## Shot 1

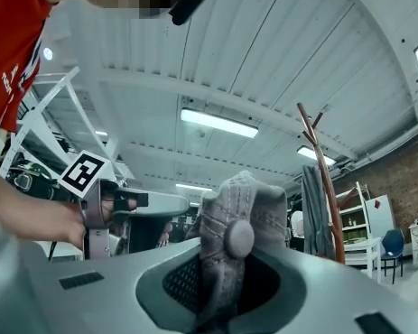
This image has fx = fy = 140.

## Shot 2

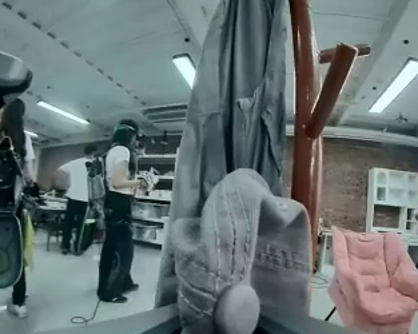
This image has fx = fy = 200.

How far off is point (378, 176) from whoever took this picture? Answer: 10.0 ft
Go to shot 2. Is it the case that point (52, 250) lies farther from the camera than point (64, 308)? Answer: yes
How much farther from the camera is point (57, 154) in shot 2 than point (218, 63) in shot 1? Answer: 11.6 ft
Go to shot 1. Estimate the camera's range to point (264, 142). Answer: 9.2 ft
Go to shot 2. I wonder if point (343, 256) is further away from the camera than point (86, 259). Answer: no
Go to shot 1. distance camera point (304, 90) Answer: 5.1 ft
